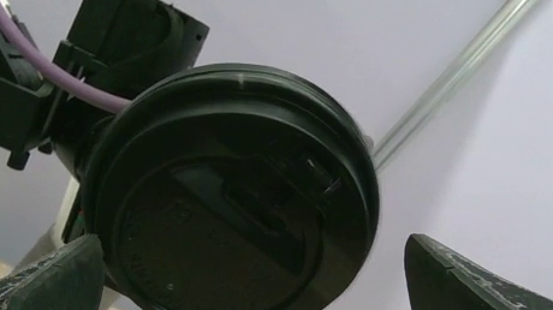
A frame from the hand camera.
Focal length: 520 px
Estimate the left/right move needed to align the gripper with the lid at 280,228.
right 0.007 m
